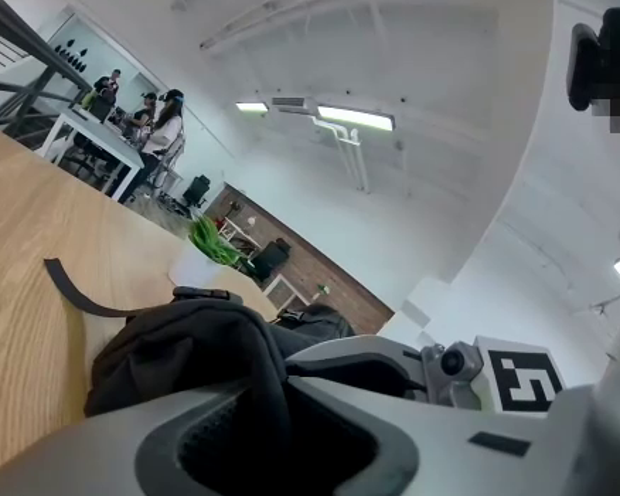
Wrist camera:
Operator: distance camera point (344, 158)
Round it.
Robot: 3.5 meters
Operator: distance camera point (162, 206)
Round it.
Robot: 3.9 meters
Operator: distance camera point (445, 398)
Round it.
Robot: 0.1 meters
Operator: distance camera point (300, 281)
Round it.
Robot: 3.7 meters
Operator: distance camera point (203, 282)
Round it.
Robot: 0.4 meters
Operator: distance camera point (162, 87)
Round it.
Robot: 3.9 meters
